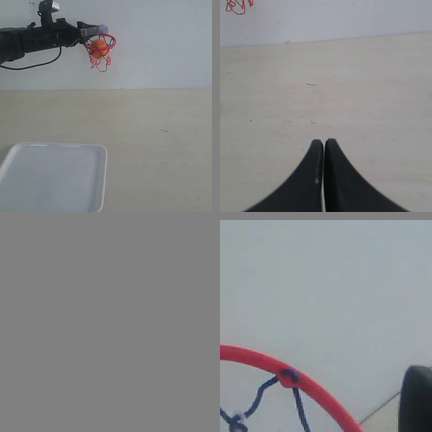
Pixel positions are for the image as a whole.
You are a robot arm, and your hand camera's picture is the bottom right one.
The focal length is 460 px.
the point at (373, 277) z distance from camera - 0.371 meters
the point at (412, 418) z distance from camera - 0.117 meters
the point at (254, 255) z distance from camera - 0.229 meters
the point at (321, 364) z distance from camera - 0.374 meters
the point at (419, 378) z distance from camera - 0.114 meters
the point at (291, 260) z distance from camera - 0.260 meters
